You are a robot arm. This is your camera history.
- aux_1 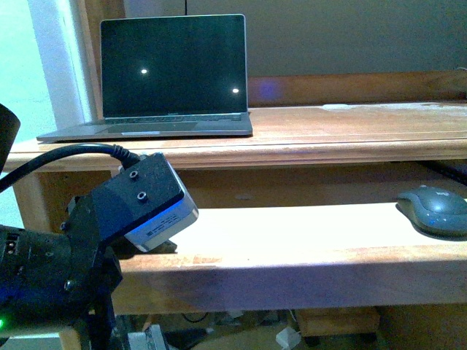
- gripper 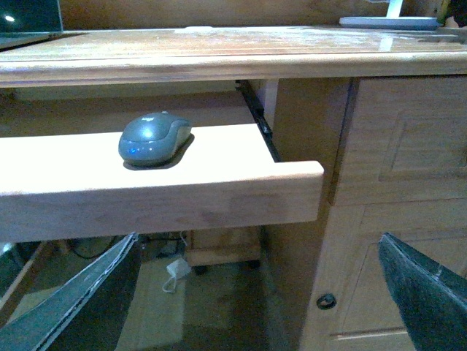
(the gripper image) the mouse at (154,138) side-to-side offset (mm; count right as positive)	-76
